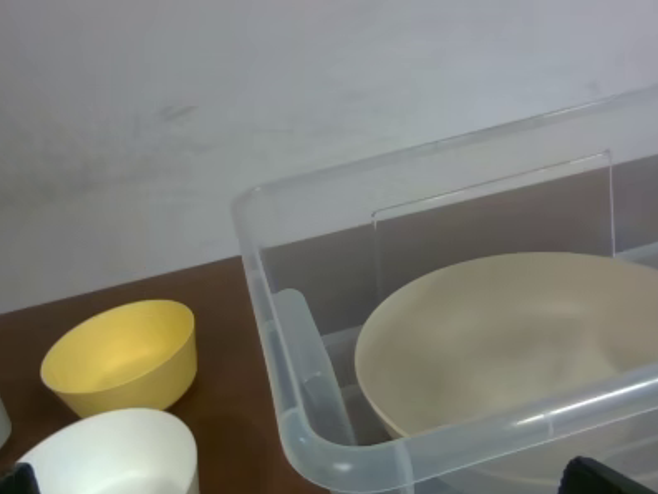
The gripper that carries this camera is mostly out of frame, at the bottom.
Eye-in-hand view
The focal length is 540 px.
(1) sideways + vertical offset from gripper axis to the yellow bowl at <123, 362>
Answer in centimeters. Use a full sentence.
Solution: Move the gripper 15.3 centimetres to the left and 17.1 centimetres down.
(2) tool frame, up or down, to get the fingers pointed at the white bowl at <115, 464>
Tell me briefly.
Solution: The gripper should go down.
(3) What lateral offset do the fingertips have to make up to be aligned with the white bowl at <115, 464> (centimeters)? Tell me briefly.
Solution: Roughly 12.1 centimetres to the left.
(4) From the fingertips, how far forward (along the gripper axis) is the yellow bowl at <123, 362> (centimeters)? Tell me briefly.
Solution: That'd be 30.7 centimetres.
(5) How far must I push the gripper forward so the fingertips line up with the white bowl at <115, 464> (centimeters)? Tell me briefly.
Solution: Roughly 18.7 centimetres ahead of the tips.
